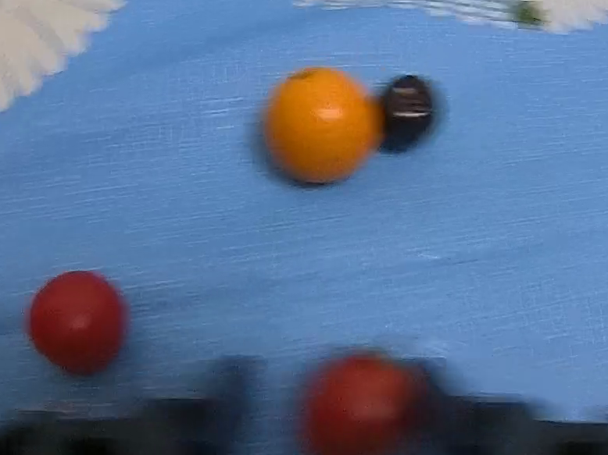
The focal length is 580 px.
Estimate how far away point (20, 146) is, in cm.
21.2
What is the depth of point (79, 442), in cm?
8.2
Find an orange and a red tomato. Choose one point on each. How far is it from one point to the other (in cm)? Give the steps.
Orange: at (323, 126), depth ≈ 18.5 cm
Red tomato: at (75, 323), depth ≈ 15.5 cm
Difference in the image plane ≈ 9.3 cm
Depth difference = 18.5 - 15.5 = 3.0 cm
Distance = √(difference in the image plane² + depth difference²) = √(9.3² + 3.0²) = 9.8 cm
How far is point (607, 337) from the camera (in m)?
0.173
